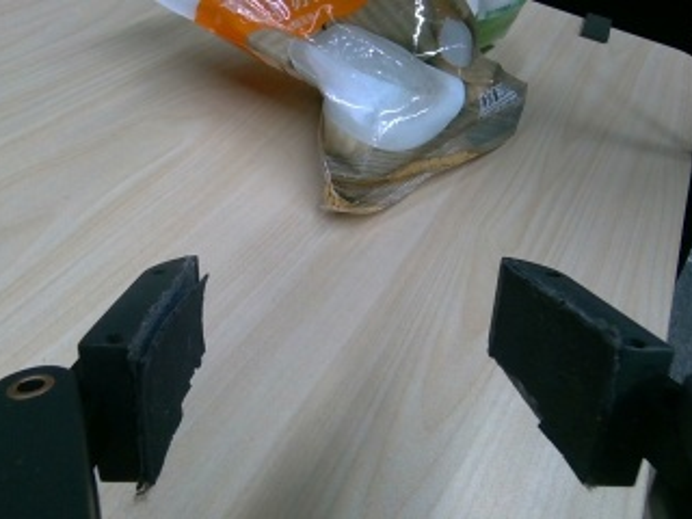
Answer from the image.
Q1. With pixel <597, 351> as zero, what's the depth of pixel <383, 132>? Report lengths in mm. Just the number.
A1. 134

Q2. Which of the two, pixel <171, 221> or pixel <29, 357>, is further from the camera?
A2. pixel <171, 221>

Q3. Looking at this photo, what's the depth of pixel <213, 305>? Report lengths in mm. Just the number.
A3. 173

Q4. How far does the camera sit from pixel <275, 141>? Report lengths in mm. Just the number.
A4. 239

